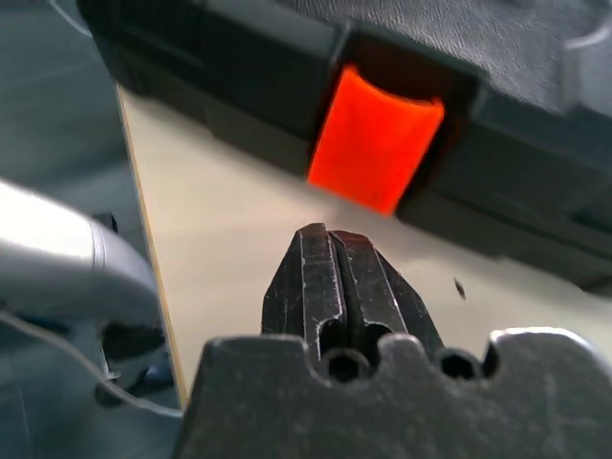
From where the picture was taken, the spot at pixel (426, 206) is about 12.6 centimeters away.
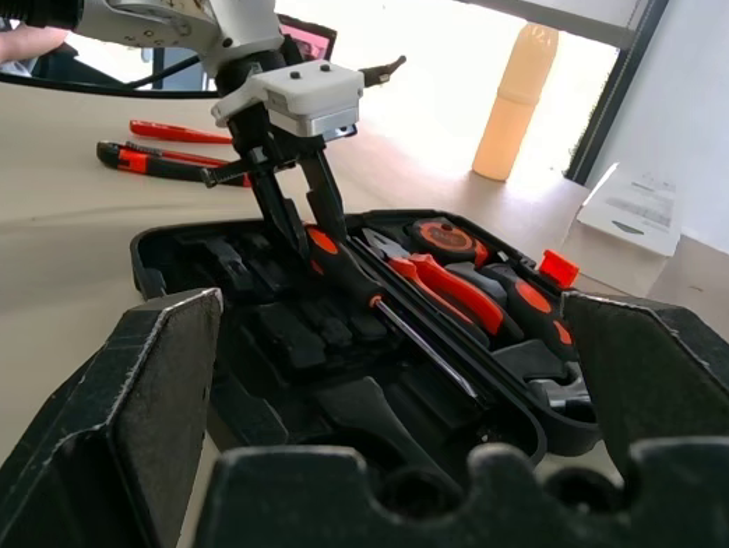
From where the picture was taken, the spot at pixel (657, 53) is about 75.5 centimeters away.
